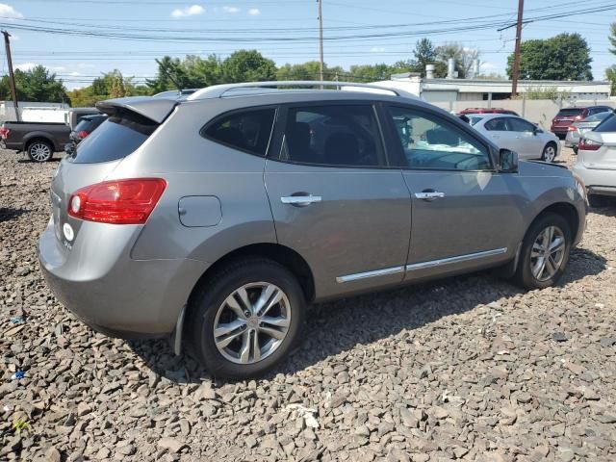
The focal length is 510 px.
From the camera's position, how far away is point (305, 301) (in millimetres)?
3441

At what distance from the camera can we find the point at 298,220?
3.15 metres

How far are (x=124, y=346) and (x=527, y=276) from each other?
135 inches

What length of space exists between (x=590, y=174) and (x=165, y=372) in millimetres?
6802

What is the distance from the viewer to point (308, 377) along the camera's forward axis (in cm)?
330

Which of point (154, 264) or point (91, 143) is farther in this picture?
point (91, 143)

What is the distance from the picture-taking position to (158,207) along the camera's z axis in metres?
2.73

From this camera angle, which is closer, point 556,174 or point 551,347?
point 551,347

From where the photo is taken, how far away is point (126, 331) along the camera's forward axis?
2875mm

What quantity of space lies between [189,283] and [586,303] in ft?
11.5

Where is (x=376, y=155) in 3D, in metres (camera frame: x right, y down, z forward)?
(0.48, -0.53, 3.61)

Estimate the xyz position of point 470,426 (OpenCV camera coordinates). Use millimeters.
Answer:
(892, 1077, 2828)

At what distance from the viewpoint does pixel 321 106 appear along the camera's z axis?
347 centimetres

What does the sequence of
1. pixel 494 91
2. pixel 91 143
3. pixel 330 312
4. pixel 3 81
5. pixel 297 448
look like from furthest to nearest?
pixel 3 81 → pixel 494 91 → pixel 330 312 → pixel 91 143 → pixel 297 448

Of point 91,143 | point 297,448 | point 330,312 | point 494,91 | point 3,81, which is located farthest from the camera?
point 3,81

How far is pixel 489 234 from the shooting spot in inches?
166

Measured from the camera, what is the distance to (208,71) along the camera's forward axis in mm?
74875

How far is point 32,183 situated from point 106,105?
9675 mm

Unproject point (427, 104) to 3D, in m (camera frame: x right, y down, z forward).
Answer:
(0.94, -0.99, 4.02)

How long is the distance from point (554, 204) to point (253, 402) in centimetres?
331

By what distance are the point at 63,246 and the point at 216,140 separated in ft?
3.59

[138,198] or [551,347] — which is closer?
[138,198]

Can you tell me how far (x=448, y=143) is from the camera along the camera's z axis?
13.4 ft
